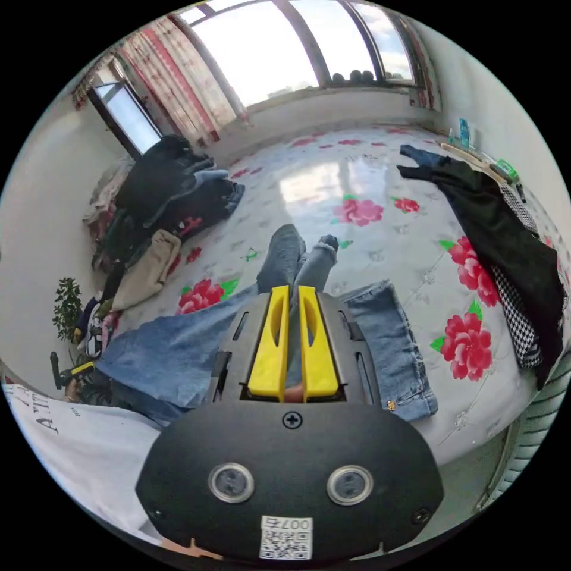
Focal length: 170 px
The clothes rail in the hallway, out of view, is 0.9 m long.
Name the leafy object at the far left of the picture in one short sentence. It is a green plant.
need distance the spot at pixel (430, 320) to the spot at pixel (175, 223)
Give it in inches. 40
Straight-line distance, the spot at pixel (175, 182) to the bed at (356, 178) in inches? 29
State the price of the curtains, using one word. Unknown
Is the bed at (356, 178) or is the spot at pixel (175, 223) the farther one from the camera? spot at pixel (175, 223)
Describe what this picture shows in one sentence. A black and yellow gripper is over a pair of blue jeans on a flower-patterned surface, with other clothes piled on both sides and a bright window behind.
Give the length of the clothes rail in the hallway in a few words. 0.9 m long
